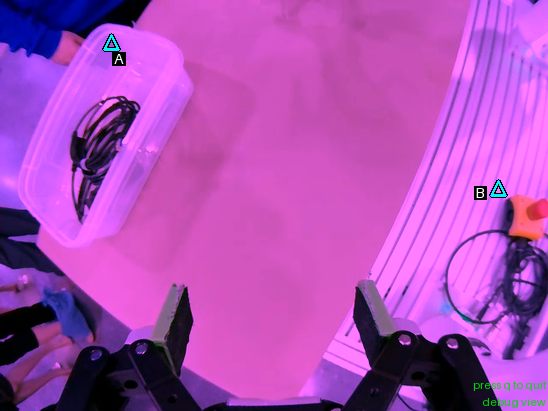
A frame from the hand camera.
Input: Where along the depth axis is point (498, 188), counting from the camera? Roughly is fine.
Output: That's 21 inches.
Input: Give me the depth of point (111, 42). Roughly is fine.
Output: About 17 inches from the camera.
